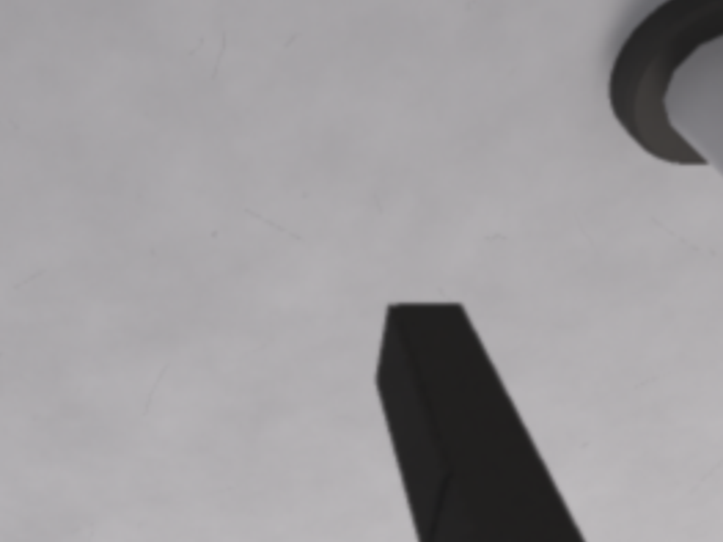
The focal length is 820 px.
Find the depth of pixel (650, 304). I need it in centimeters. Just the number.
53.0
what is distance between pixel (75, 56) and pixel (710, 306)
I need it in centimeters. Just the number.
39.2
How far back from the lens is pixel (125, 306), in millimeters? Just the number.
463
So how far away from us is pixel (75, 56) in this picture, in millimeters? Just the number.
358
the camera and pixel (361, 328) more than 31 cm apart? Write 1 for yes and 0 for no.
1
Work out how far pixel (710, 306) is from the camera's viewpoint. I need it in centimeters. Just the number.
53.9
